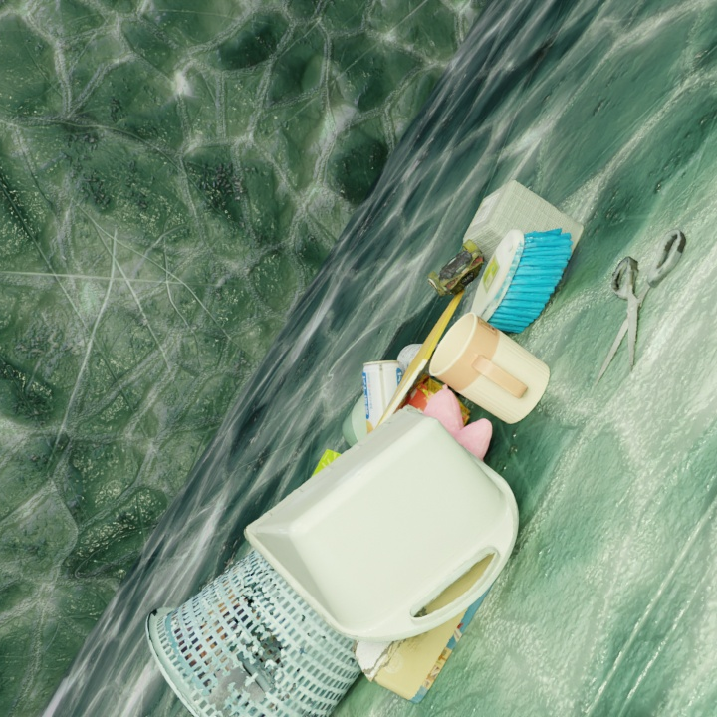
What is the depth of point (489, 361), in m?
0.941
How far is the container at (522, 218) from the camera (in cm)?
116.3
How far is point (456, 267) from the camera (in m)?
1.110
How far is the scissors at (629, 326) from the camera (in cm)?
89.9
